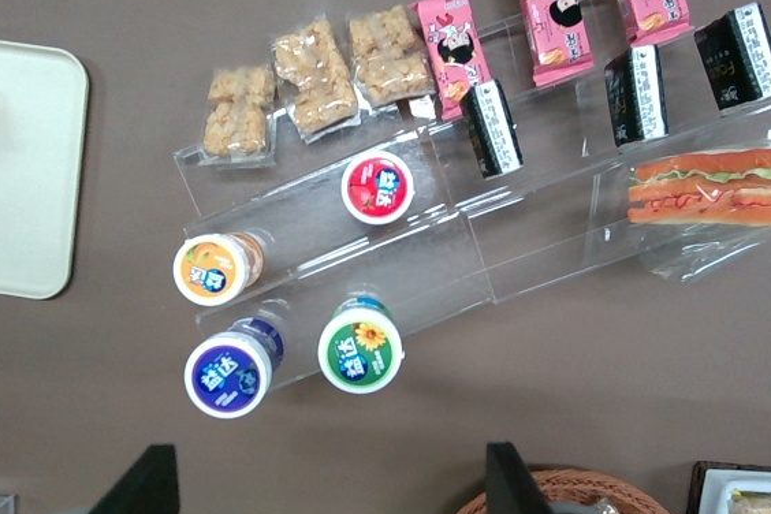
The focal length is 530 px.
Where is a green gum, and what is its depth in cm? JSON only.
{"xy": [362, 345], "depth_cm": 34.2}
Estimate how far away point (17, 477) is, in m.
0.593
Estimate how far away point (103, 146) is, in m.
0.565
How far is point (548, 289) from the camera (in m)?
0.573
